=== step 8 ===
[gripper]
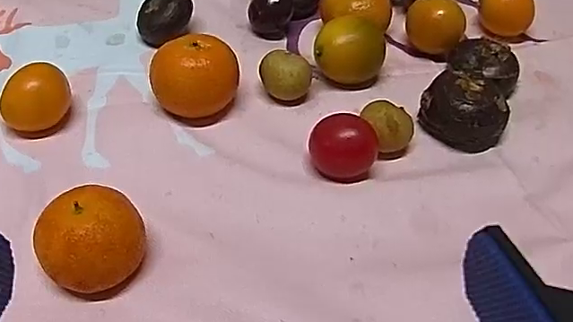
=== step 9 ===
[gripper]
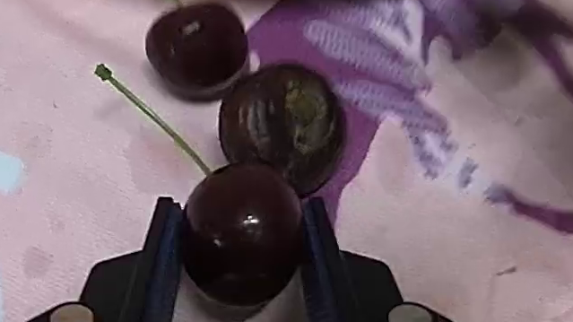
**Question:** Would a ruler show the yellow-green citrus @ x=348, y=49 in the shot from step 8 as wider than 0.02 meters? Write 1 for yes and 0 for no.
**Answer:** 1

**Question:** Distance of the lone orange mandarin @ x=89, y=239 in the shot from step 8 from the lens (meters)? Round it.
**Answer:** Depth: 0.19 meters.

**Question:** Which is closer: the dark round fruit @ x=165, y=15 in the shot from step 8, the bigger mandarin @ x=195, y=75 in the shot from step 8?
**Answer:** The bigger mandarin, by the look of it.

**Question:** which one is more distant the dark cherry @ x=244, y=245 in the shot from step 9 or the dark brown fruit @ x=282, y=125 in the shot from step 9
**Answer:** The dark brown fruit is the more distant one.

